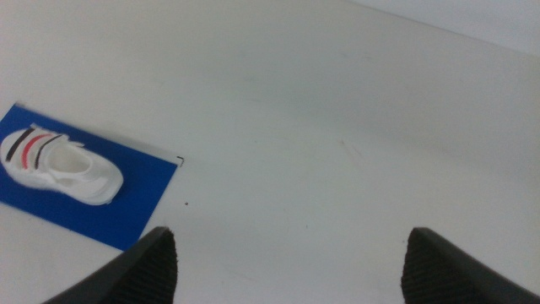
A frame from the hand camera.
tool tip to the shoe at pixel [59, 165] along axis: 0.24 m
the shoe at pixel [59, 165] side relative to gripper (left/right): Left
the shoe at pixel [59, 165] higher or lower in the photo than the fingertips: Higher
